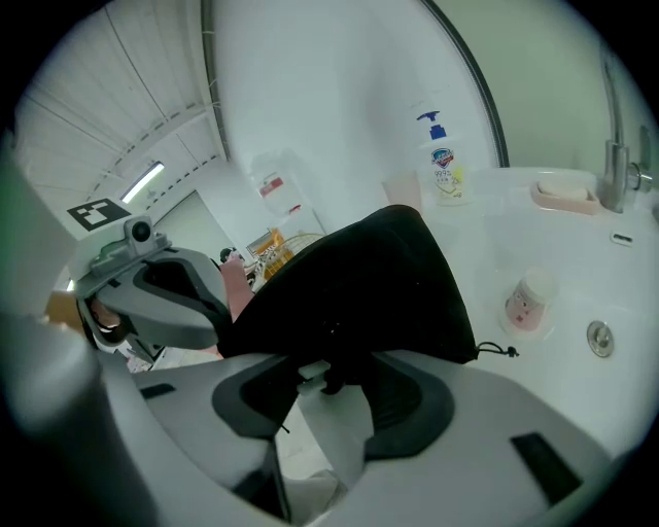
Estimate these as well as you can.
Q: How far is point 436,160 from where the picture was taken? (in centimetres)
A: It's roughly 23.7 centimetres from the lens.
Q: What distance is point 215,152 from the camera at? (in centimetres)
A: 240.7 centimetres or so.
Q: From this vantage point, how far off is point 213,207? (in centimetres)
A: 267.9 centimetres from the camera.
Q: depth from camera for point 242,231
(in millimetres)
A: Its depth is about 3022 millimetres.
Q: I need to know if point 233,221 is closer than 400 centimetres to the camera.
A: Yes
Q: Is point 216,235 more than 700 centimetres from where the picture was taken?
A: No
